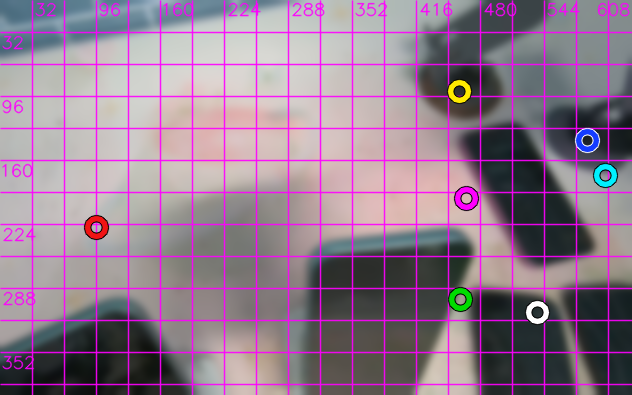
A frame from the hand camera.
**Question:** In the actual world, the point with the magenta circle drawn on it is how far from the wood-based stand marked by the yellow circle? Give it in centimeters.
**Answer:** 12.9 centimeters

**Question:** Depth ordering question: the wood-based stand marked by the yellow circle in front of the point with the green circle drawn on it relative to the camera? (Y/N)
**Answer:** N

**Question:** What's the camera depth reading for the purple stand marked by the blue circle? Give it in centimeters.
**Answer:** 41.3 centimeters

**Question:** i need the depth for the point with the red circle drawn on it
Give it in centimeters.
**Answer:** 29.5 centimeters

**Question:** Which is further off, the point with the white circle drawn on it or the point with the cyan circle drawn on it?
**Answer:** the point with the cyan circle drawn on it

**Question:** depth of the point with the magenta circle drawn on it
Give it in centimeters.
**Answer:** 36.6 centimeters

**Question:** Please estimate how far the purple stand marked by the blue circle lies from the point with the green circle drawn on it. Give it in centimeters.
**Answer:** 23.8 centimeters

